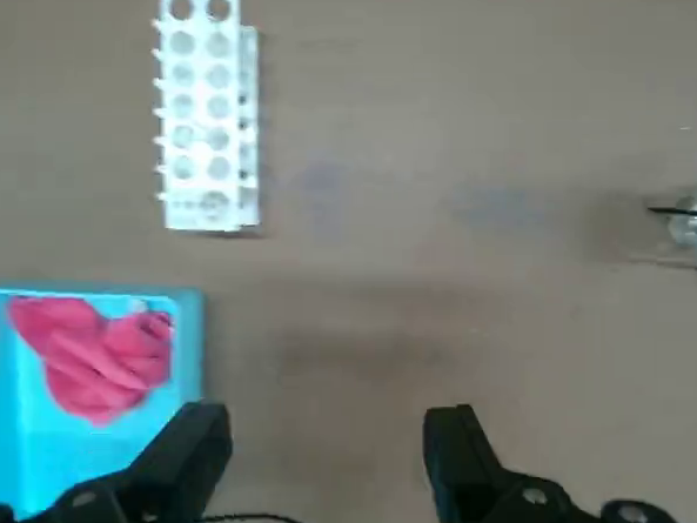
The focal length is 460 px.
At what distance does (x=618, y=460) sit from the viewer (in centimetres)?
57.7

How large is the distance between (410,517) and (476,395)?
0.615ft

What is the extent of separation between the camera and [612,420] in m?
0.570

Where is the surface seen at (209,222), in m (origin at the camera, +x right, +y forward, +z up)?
(-0.133, 0.442, 0.037)

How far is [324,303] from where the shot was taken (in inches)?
21.64

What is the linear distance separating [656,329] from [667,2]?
383mm

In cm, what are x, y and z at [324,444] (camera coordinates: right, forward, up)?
(-3.0, 57.2, -23.3)

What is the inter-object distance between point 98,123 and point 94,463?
0.417 m

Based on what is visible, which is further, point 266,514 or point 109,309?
point 266,514

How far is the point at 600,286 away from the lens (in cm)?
54.8

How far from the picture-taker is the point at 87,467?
57.5 centimetres

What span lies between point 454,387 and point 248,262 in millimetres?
297

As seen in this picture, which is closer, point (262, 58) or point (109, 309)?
point (262, 58)

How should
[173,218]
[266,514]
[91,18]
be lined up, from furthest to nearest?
[266,514] > [91,18] > [173,218]

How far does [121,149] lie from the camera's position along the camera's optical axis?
52.5 cm

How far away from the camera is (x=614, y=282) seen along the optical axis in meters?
0.547

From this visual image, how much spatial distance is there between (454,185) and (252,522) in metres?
0.500

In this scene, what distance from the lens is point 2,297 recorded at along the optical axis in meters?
0.532

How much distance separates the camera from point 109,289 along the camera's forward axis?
54.5cm

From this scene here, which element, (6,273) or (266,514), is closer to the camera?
(6,273)

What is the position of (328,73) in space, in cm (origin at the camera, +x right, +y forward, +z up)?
(-2.2, 51.7, 21.3)

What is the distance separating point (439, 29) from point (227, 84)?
0.250 m

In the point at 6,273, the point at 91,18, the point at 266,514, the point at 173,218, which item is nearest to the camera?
the point at 173,218
